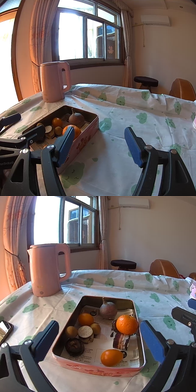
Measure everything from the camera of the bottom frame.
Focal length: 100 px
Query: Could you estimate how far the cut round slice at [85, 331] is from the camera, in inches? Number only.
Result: 7.3
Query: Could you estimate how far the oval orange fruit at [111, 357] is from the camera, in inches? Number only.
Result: 5.4
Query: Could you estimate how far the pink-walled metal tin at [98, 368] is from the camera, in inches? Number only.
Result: 4.3
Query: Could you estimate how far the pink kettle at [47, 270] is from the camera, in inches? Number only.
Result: 13.4
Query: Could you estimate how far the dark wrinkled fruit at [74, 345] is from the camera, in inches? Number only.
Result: 6.3
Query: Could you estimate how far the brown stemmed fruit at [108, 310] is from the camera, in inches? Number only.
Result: 9.5
